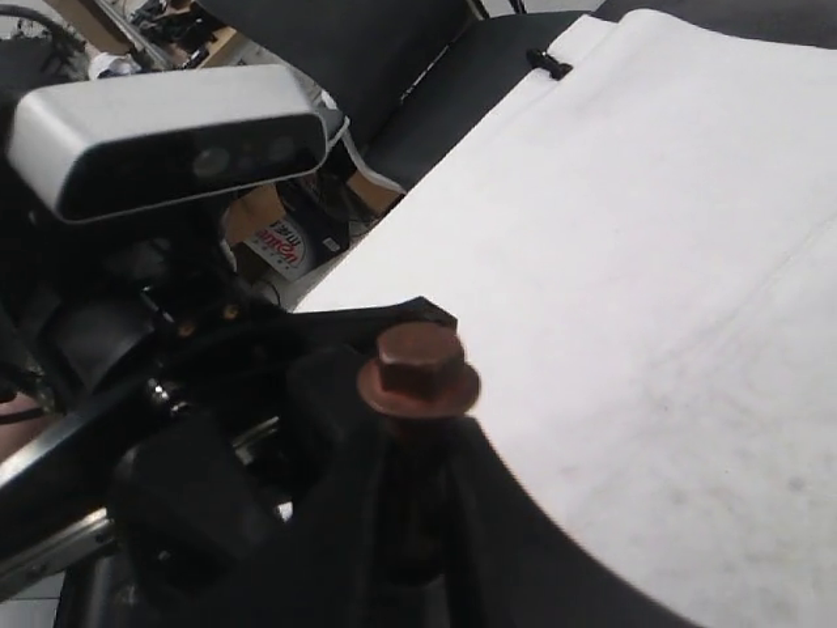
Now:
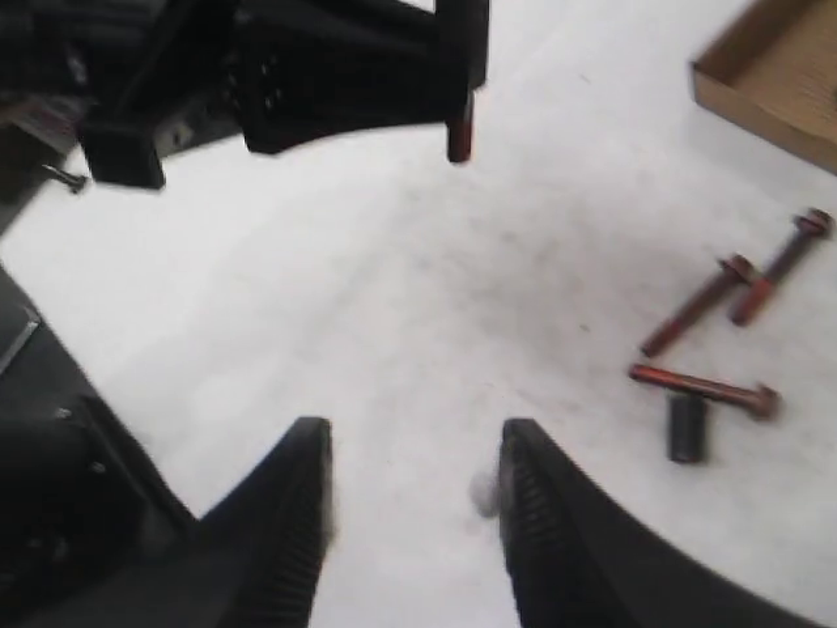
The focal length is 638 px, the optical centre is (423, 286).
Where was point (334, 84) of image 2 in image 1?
moved
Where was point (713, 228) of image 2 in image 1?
out of view
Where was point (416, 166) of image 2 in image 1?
[669, 372]
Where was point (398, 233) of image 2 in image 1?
[645, 450]
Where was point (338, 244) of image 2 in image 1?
[569, 447]
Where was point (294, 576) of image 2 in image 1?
on the gripper
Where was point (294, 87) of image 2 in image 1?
moved
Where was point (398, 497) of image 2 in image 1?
out of view
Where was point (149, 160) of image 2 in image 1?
moved
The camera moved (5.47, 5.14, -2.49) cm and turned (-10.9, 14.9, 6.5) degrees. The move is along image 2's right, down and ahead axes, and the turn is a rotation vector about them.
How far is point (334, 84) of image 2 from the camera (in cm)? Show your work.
Match in image 1: it moved, so can't triangulate
Depth ≈ 20.2 cm
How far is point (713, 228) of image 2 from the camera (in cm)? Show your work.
Match in image 1: out of view, so can't triangulate
Depth ≈ 37.9 cm
